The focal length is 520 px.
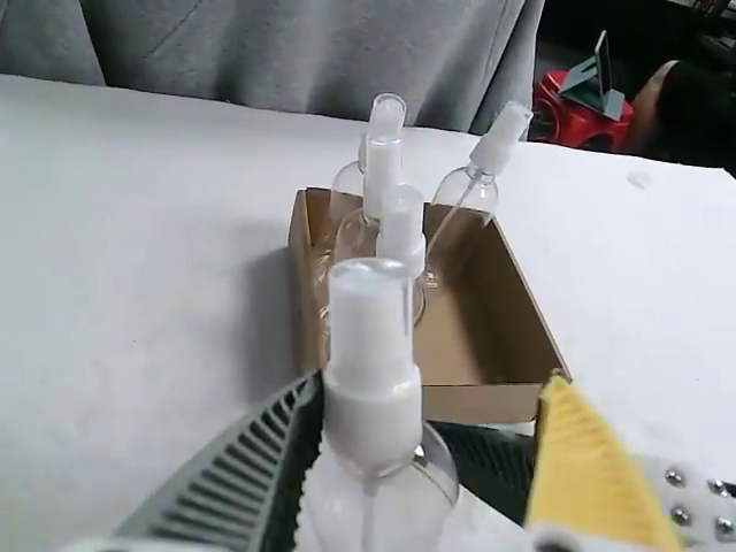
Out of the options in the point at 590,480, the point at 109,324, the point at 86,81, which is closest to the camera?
the point at 590,480

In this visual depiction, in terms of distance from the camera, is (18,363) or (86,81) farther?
(86,81)

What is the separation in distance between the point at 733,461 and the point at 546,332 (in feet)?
0.55

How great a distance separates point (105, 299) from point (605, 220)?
1.447 feet

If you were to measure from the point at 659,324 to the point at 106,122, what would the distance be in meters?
0.47

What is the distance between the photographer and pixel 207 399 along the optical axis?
0.28 m

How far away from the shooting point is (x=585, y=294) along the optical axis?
424 millimetres

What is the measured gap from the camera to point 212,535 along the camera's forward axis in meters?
0.08

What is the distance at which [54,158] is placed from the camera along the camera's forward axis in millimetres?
374

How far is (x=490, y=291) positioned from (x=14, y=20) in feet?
1.39

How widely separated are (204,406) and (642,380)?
302mm

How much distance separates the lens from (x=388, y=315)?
10.9 centimetres

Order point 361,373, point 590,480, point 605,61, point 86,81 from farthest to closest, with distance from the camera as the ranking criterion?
point 605,61
point 86,81
point 361,373
point 590,480

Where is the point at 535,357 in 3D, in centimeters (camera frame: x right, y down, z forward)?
(10.2, 5.0, 32.0)

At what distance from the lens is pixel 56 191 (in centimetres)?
35.4

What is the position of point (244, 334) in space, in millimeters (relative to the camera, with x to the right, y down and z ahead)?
(-76, 35, 316)

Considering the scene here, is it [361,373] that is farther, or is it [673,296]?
[673,296]

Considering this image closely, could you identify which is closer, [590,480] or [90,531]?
[590,480]

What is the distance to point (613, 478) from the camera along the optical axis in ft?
0.29

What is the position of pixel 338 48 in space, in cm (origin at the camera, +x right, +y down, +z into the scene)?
(-2.8, -20.5, 46.9)

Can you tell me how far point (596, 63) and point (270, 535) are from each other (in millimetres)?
1590

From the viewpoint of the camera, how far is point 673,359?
39.9cm

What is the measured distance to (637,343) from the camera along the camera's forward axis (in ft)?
1.32
